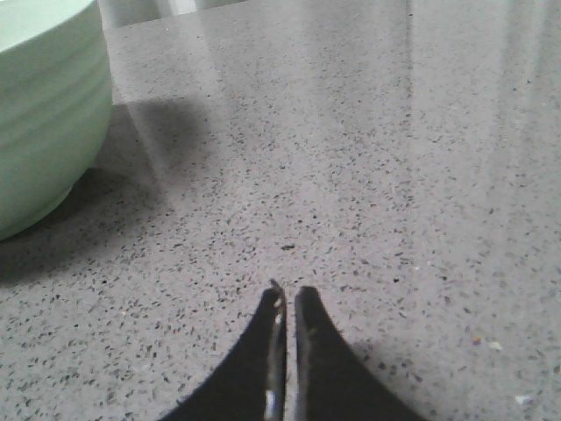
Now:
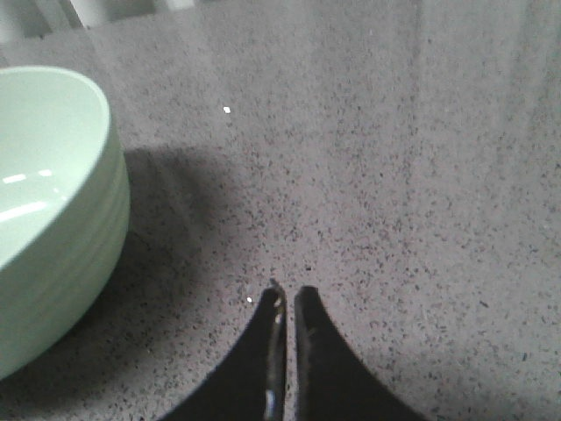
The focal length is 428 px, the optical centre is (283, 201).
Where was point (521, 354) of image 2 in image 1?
[489, 209]
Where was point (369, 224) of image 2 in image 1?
[345, 134]
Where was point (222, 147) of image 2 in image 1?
[210, 95]
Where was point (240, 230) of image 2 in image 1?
[220, 147]
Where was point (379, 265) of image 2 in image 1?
[352, 160]
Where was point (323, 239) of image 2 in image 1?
[300, 147]
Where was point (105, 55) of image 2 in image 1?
[111, 46]
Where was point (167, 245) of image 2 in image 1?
[149, 161]
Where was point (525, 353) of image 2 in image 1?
[493, 209]
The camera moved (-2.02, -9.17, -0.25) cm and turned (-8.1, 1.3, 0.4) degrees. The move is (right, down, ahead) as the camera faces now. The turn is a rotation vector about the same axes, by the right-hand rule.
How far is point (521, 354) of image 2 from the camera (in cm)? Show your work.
Match in image 1: (489, 209)
Lens distortion: small
With the camera's turn undone = (489, 209) rotated by (8.1, -1.3, -0.4) degrees = (479, 147)
Parallax in y = 147 − 354 = -207 px
Pixels from centre = 147 − 201 = -54 px
Depth = (focal length × move down − pixels from centre × move ahead) / parallax = (428 × (-9.17) − (-54) × (-0.25)) / (-207) = (-3924.76 − 13.5) / (-207) = -3938.26 / (-207) = 19.0 cm
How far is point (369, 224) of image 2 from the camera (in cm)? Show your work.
Match in image 1: (345, 134)
Lens distortion: small
With the camera's turn undone = (345, 134) rotated by (8.1, -1.3, -0.4) degrees = (336, 70)
Parallax in y = 70 − 224 = -154 px
Pixels from centre = 70 − 201 = -131 px
Depth = (focal length × move down − pixels from centre × move ahead) / parallax = (428 × (-9.17) − (-131) × (-0.25)) / (-154) = (-3924.76 − 32.75) / (-154) = -3957.51 / (-154) = 25.7 cm
